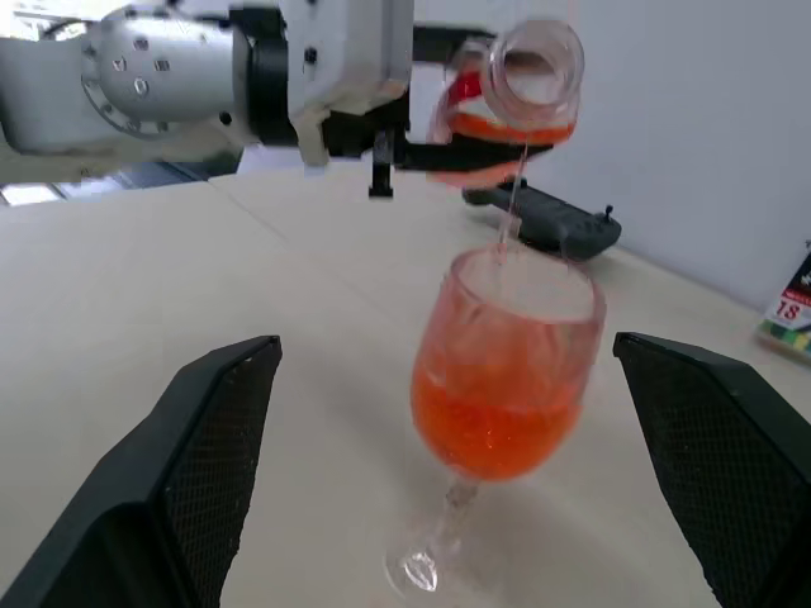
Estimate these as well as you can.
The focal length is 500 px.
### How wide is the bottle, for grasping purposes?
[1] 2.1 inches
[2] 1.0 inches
1

